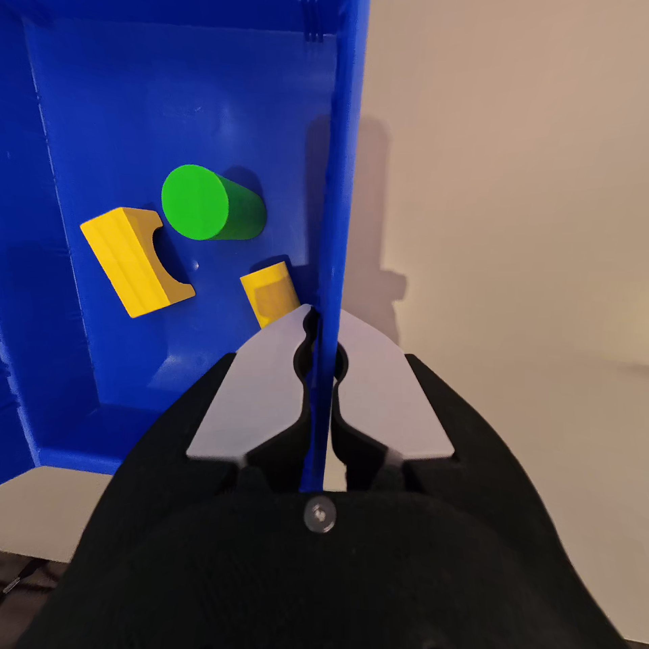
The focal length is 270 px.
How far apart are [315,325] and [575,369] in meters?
0.20

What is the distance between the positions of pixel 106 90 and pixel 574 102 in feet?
0.88

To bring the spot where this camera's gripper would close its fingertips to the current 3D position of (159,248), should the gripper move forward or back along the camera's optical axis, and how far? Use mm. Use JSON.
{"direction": "forward", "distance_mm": 40}

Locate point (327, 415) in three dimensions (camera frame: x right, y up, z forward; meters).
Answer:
(0.001, -0.036, 0.109)

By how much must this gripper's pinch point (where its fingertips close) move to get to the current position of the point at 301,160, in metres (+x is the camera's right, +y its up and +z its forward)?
(-0.012, 0.092, 0.018)

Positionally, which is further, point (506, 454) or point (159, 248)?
point (159, 248)

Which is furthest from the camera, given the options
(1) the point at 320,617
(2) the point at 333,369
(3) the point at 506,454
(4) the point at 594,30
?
(4) the point at 594,30

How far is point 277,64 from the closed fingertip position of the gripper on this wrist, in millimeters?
140

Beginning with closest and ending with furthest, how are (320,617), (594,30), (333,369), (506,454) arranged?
(320,617) → (506,454) → (333,369) → (594,30)

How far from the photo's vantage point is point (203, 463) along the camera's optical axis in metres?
0.06

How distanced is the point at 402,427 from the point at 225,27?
0.708 feet

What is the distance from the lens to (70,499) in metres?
0.28

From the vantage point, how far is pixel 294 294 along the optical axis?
0.17m

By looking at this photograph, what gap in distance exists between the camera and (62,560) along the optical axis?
1.023 ft

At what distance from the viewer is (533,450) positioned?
21.6 cm

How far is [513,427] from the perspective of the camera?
212 millimetres

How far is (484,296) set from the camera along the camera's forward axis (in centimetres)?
18.5

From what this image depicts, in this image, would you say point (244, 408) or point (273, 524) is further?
point (244, 408)

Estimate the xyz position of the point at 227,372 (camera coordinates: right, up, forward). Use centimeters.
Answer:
(-3.1, -1.5, 8.8)

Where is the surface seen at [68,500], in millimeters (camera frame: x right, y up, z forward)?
(-263, -181, 280)

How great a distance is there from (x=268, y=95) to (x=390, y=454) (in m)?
0.19

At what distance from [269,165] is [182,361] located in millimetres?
154

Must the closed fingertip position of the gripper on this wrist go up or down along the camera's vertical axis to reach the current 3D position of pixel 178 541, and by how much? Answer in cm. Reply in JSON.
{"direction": "down", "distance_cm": 4.4}

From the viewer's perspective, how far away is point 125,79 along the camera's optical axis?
0.518 ft

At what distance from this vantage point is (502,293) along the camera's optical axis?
0.18 m

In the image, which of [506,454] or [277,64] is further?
[277,64]

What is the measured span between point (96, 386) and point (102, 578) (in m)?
0.23
